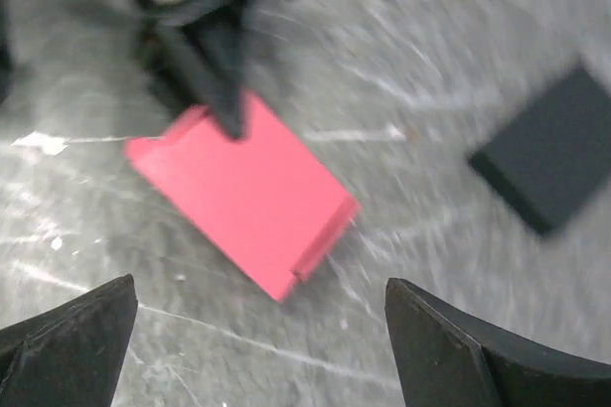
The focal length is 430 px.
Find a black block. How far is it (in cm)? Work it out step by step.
Location: (548, 161)
Endpoints: (522, 111), (597, 190)
Size in the image = sqrt((597 - 522)**2 + (190 - 111)**2) = 109 px
Actual size ~ 9.6 cm
Distance = focal length * actual size / size in the image = 430 * 9.6 / 109 = 37.9 cm
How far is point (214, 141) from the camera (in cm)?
29.1
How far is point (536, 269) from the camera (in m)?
0.377
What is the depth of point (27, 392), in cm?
8.5
